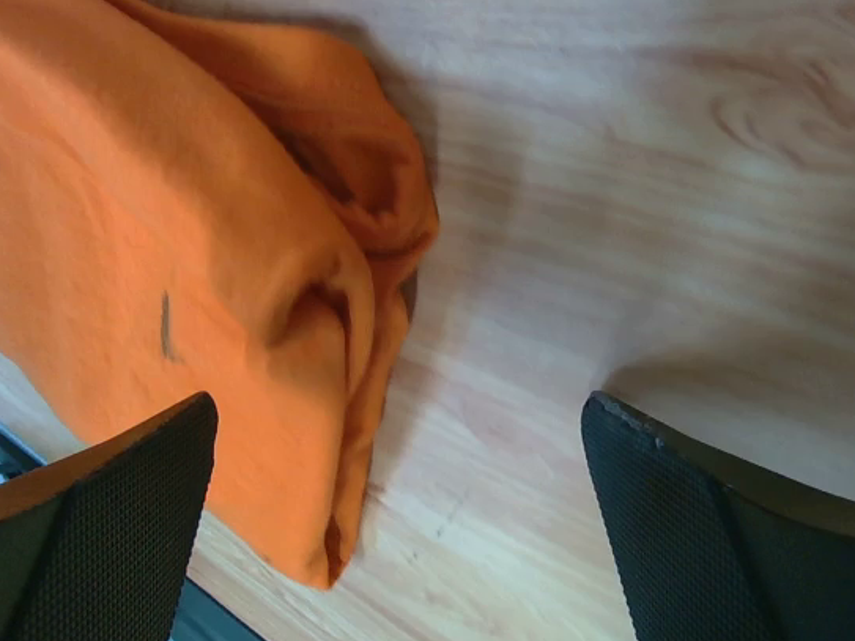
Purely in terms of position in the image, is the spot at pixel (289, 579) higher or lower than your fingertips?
lower
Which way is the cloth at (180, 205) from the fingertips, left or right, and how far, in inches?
left 2.0
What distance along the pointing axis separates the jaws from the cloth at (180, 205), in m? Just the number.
0.031
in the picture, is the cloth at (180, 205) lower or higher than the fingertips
higher
